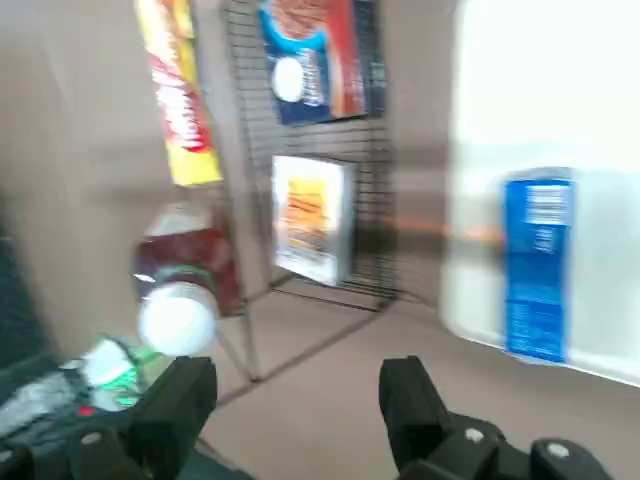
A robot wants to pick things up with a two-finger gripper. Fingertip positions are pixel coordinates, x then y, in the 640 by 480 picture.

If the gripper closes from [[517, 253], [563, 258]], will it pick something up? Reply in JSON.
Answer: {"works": false, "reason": "too_narrow"}

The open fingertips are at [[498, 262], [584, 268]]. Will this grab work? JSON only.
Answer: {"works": true}

